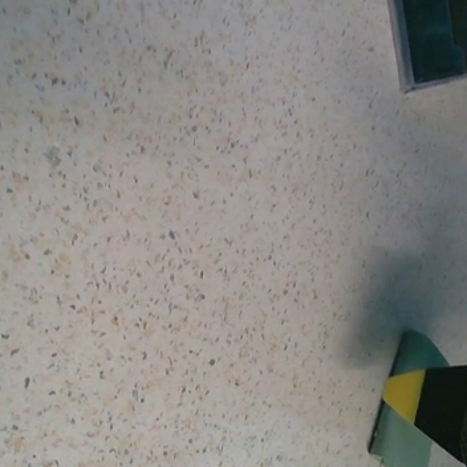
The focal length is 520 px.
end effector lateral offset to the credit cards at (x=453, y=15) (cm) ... right 18.8
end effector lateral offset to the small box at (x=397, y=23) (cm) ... right 15.0
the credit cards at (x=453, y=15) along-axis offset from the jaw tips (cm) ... 37.6
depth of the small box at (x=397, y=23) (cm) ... 42.7
